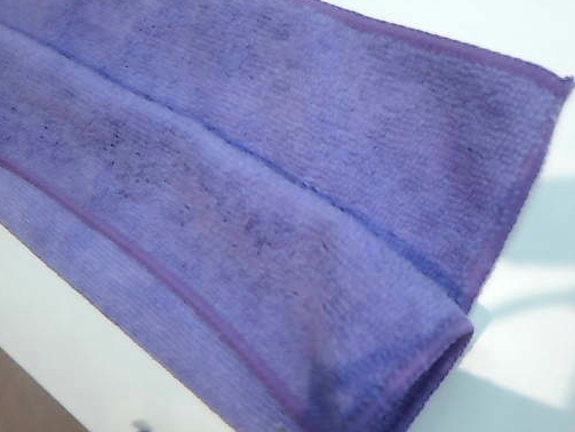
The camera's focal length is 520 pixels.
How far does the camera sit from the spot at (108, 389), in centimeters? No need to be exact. 22 cm
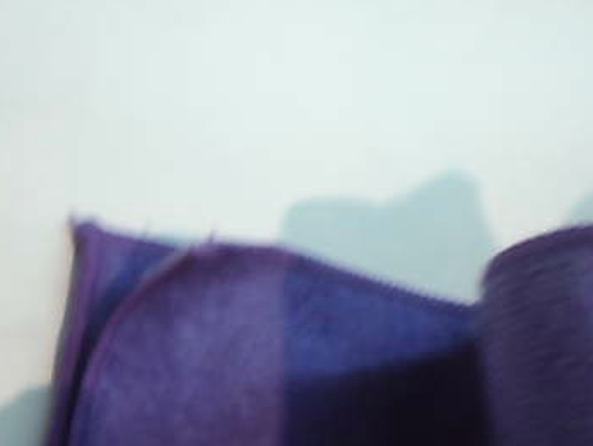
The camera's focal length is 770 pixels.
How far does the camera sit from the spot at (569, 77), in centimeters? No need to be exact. 30 cm
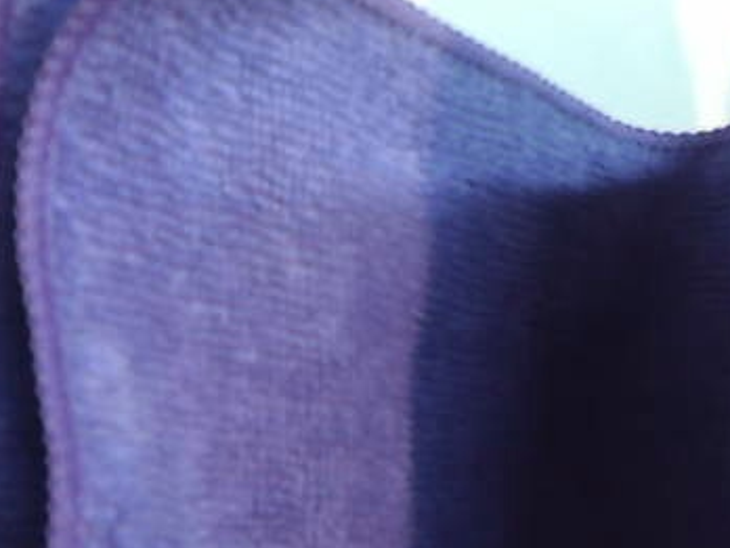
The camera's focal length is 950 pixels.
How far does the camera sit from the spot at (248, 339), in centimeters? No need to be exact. 13 cm
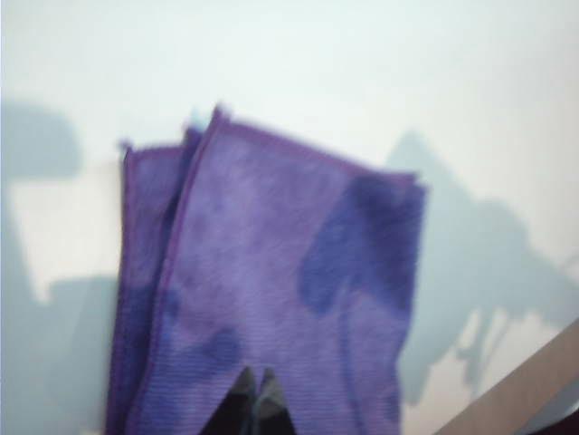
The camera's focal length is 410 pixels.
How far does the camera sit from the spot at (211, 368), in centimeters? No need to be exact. 18 cm
